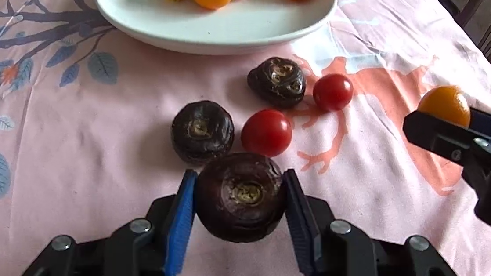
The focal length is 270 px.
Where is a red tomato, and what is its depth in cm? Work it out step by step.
Position in the image: (266, 134)
Edges: (243, 125), (291, 138)
Size in pixels = sqrt((291 - 243)^2 + (138 - 125)^2) = 50 px
Real size ≈ 3.1 cm
Distance from the camera = focal length * real size / size in pixels = 270 * 3.1 / 50 = 16.7 cm
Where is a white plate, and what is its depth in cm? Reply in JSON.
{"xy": [257, 21], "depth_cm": 25.4}
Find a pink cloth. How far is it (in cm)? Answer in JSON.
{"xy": [40, 114], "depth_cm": 17.6}
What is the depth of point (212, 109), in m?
0.171
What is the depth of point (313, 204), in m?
0.090
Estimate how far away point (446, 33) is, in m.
0.298
